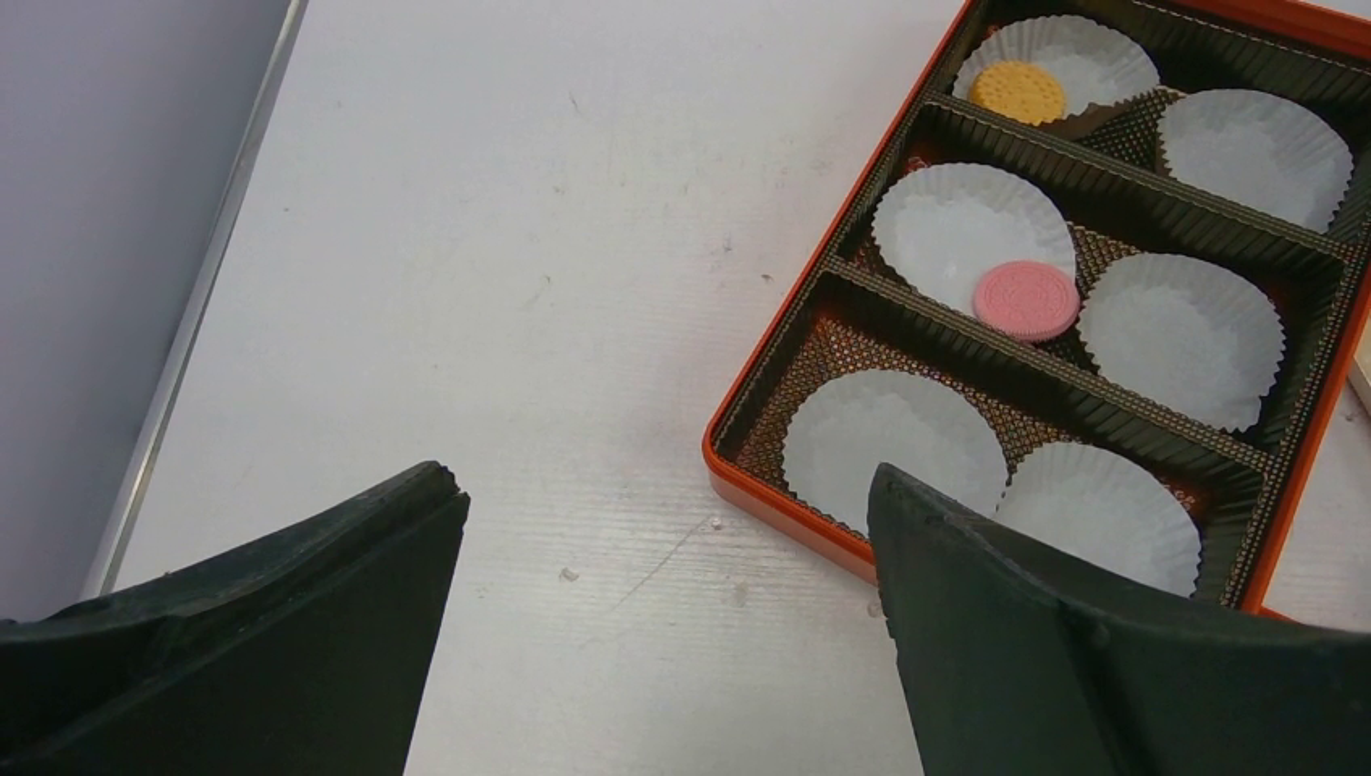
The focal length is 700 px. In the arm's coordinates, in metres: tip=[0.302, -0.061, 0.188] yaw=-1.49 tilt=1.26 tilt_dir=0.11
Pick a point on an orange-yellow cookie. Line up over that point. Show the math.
Orange-yellow cookie: pixel (1016, 88)
Where the gripper would land: (703, 577)
Offset right in the picture ≈ 0.164 m
Offset up in the picture ≈ 0.246 m
Picture right, in the arm's axes = (cos(yaw), sin(yaw)) = (cos(-1.49), sin(-1.49)) = (0.081, -0.997)
Picture up, in the arm's axes = (-sin(yaw), cos(yaw)) = (0.997, 0.081)
Move = offset right * picture right + offset up * picture up = 0.164 * (0.081, -0.997) + 0.246 * (0.997, 0.081) = (0.259, -0.144) m
New position = tip + move = (0.302, -0.061) + (0.259, -0.144) = (0.561, -0.205) m
Distance to move = sqrt(0.259^2 + (-0.144)^2) = 0.296 m
Lined up to begin with (within 0.02 m)? 0.296 >= 0.02, so no
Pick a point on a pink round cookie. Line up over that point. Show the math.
Pink round cookie: pixel (1025, 303)
Where the gripper would land: (703, 577)
Offset right in the picture ≈ 0.150 m
Offset up in the picture ≈ 0.121 m
Picture right, in the arm's axes = (cos(yaw), sin(yaw)) = (cos(-1.49), sin(-1.49)) = (0.081, -0.997)
Picture up, in the arm's axes = (-sin(yaw), cos(yaw)) = (0.997, 0.081)
Move = offset right * picture right + offset up * picture up = 0.150 * (0.081, -0.997) + 0.121 * (0.997, 0.081) = (0.133, -0.140) m
New position = tip + move = (0.302, -0.061) + (0.133, -0.140) = (0.435, -0.201) m
Distance to move = sqrt(0.133^2 + (-0.140)^2) = 0.193 m
Lined up to begin with (within 0.02 m)? 0.193 >= 0.02, so no
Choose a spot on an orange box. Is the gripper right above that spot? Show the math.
Orange box: pixel (1282, 47)
Where the gripper would land: (703, 577)
Offset right in the picture ≈ 0.276 m
Offset up in the picture ≈ 0.237 m
Picture right, in the arm's axes = (cos(yaw), sin(yaw)) = (cos(-1.49), sin(-1.49)) = (0.081, -0.997)
Picture up, in the arm's axes = (-sin(yaw), cos(yaw)) = (0.997, 0.081)
Move = offset right * picture right + offset up * picture up = 0.276 * (0.081, -0.997) + 0.237 * (0.997, 0.081) = (0.259, -0.256) m
New position = tip + move = (0.302, -0.061) + (0.259, -0.256) = (0.561, -0.317) m
Distance to move = sqrt(0.259^2 + (-0.256)^2) = 0.364 m
Lined up (within 0.02 m)? 0.364 >= 0.02, so no
